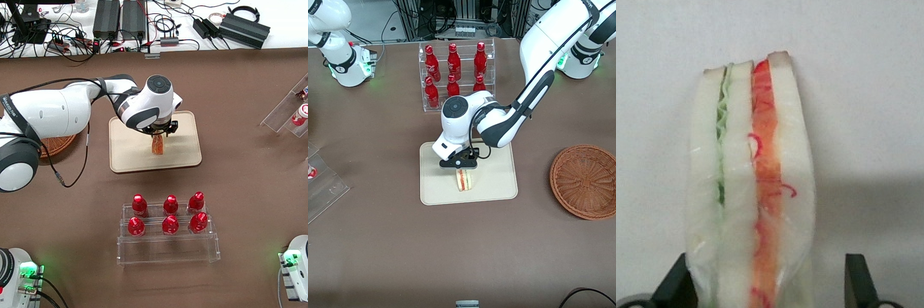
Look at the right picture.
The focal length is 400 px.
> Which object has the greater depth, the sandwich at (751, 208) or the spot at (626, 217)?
The spot at (626, 217) is farther.
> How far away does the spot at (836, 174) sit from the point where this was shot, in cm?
I'd estimate 21.5 cm.
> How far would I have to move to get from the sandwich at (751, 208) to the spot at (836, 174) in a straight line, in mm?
The distance is about 83 mm.
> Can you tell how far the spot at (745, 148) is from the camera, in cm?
Close to 15.8 cm.
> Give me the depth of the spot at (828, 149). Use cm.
I'd say 21.5 cm.
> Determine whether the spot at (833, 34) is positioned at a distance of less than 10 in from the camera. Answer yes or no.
Yes.
